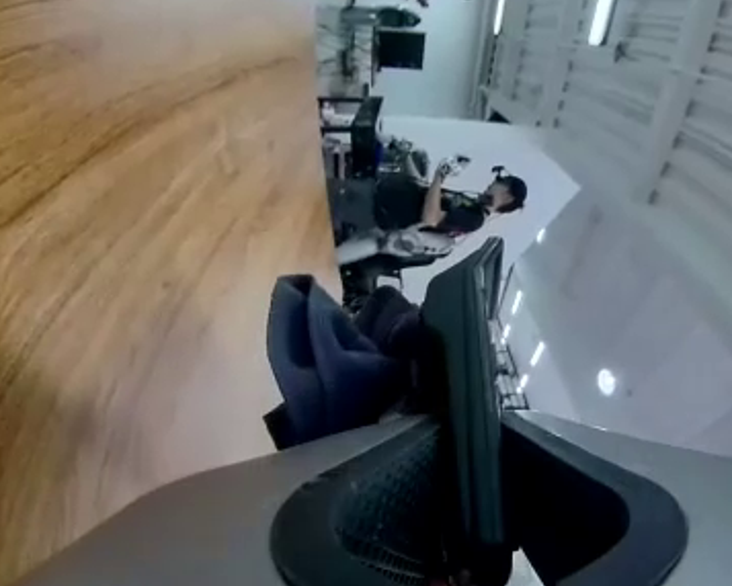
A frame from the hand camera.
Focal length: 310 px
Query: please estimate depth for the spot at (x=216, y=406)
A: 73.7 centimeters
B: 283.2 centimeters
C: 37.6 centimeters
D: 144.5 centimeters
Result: C
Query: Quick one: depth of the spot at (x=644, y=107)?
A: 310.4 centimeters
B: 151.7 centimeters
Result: B
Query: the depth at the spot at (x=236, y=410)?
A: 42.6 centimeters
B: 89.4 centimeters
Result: A
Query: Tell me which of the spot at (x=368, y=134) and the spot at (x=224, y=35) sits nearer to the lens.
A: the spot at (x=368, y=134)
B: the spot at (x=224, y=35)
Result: B
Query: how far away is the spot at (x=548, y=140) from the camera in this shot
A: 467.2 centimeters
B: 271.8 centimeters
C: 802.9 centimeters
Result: B
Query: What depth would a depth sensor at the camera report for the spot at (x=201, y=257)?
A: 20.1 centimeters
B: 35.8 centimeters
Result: B
